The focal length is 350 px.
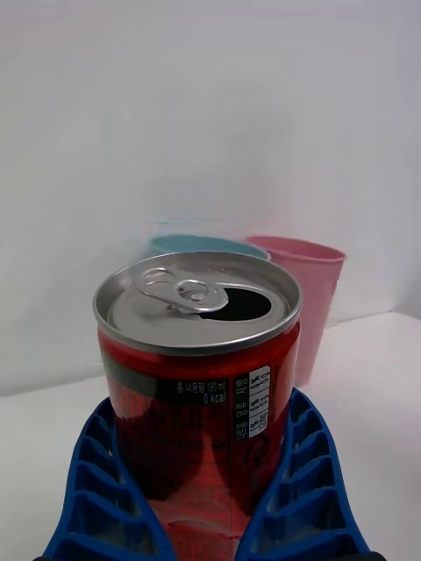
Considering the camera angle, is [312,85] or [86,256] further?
[312,85]

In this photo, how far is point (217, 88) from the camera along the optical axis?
485 mm

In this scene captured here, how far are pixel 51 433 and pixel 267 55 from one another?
1.966 ft

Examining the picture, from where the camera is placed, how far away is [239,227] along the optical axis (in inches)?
23.30

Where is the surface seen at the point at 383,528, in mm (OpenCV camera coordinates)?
(177, 250, 347)

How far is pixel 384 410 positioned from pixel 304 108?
514 mm

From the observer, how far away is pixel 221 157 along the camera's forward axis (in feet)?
1.723

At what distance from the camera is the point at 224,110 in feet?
1.650

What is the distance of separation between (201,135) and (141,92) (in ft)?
0.332

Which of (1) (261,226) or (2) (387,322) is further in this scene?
(2) (387,322)

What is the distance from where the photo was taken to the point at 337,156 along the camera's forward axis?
0.663 meters

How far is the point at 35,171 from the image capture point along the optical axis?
39.8 centimetres

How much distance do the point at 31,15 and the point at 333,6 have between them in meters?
0.461

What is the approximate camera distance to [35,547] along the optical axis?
0.289 m

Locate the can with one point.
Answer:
(198, 368)

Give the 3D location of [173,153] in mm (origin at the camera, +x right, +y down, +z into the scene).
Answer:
(-51, -180, 482)

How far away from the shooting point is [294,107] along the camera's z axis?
0.568 m
